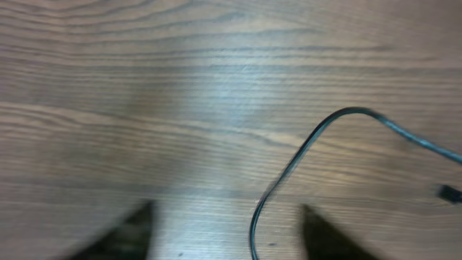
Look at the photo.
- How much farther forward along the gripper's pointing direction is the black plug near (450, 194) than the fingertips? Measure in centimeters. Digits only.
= 18.7
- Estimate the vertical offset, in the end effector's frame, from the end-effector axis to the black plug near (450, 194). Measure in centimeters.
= down: 15.6
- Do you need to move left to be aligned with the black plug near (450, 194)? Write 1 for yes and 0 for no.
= 0
